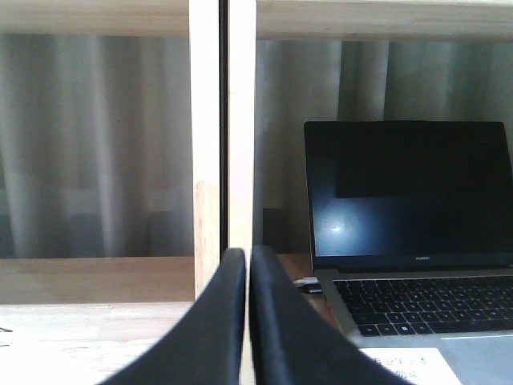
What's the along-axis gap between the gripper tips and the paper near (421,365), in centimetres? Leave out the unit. 17.2
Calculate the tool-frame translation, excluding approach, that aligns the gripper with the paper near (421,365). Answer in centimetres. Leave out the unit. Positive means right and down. [16.2, 22.6]
